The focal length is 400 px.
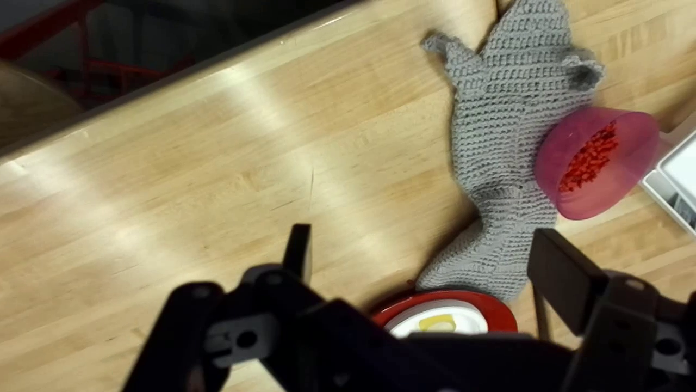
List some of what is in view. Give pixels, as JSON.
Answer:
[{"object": "case", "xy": [687, 165]}]

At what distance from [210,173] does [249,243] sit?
0.302 ft

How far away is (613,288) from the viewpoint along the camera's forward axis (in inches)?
4.44

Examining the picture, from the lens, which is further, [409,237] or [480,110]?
[409,237]

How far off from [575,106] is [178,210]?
40.6 cm

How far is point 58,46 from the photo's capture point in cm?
111.1

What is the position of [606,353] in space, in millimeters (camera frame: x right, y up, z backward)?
(52, -32, -81)

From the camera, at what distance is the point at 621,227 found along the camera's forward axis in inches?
20.18

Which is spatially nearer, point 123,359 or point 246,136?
point 246,136

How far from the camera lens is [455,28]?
0.35 meters

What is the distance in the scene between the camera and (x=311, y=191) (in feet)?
1.36

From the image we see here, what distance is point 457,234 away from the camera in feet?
1.56

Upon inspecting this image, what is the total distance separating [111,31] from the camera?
3.703 ft

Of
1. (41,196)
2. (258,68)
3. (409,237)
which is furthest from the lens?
(409,237)

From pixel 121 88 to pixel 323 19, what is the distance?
106.4 centimetres

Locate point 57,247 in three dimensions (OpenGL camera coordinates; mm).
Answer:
(-291, -51, -399)

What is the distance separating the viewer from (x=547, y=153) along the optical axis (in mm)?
389

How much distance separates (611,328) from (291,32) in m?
0.31
